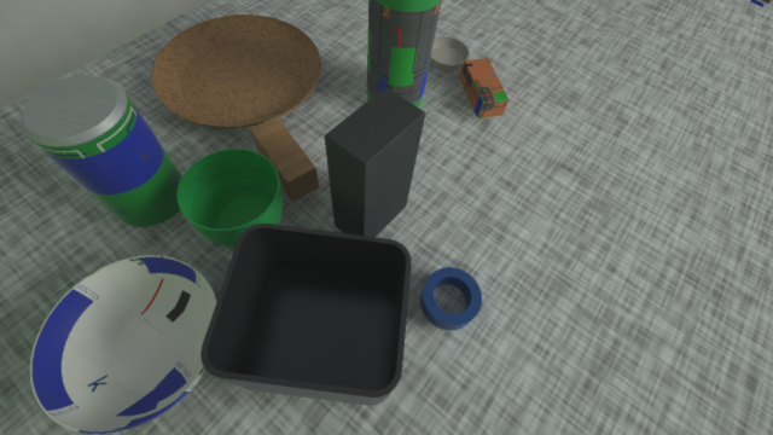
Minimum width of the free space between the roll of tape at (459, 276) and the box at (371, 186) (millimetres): 63
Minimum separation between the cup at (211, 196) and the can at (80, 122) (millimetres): 21
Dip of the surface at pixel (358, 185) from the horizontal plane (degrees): 90
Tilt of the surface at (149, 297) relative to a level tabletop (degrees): 42
